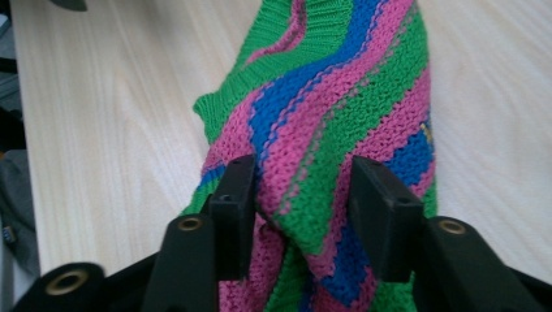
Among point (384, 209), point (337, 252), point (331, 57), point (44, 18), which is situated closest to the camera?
point (384, 209)

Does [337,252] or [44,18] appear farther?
[44,18]

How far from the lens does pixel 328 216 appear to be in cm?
9.3

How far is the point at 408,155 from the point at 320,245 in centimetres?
5.2

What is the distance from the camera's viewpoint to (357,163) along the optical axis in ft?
0.297

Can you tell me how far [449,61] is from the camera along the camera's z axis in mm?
152

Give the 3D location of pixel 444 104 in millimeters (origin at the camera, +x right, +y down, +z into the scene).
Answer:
(87, -26, 145)

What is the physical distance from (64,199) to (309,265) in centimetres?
15.0

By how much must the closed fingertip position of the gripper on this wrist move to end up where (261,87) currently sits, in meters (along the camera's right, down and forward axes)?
(-0.015, -0.035, 0.005)

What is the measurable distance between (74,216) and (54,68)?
117 mm

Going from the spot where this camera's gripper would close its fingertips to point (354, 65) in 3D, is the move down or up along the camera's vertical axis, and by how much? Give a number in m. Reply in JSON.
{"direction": "up", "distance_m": 0.047}

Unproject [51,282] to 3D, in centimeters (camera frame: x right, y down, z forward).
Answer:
(-4.2, 2.4, 5.2)

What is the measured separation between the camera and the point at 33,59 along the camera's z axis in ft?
0.686

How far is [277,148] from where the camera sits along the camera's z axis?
9.4 cm

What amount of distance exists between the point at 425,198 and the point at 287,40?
0.383 feet

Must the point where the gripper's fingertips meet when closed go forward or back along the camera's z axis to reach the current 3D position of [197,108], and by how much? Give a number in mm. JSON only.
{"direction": "forward", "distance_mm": 53}

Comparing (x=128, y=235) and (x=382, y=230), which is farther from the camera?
(x=128, y=235)

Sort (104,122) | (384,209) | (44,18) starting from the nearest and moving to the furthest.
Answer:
(384,209), (104,122), (44,18)

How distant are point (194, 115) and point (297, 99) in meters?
0.074

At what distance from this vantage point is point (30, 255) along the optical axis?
0.246m

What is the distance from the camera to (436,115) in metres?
0.144

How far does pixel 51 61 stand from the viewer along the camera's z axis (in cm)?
20.5

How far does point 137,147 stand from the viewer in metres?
0.168

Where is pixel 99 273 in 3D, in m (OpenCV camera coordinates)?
(-0.035, 0.023, 0.056)

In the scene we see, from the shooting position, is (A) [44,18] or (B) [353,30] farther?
(A) [44,18]

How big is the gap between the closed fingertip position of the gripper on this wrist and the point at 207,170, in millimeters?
41

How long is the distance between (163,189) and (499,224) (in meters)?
0.163
